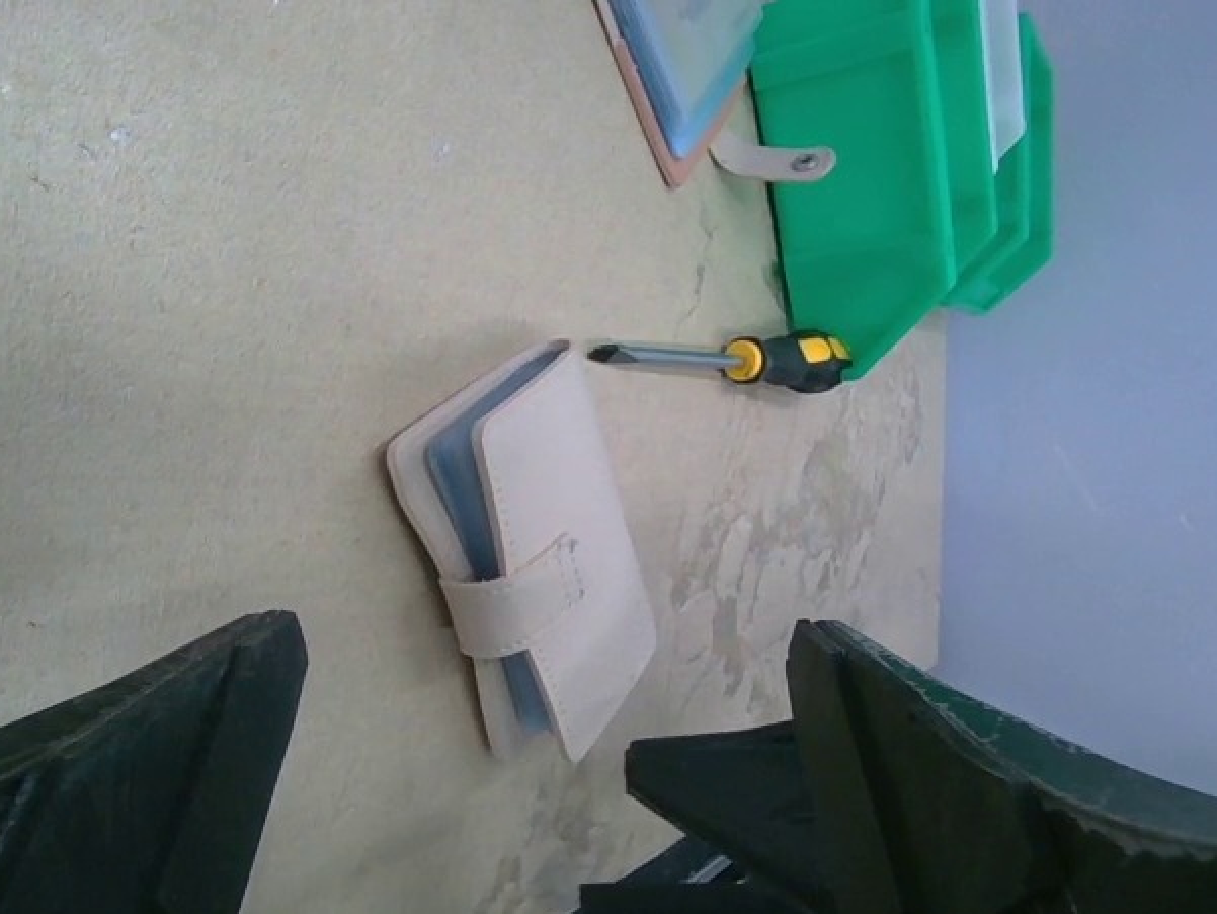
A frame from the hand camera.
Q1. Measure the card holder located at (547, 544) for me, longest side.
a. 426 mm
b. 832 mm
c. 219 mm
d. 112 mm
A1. d

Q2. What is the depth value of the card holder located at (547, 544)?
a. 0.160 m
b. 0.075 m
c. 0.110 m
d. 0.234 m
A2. d

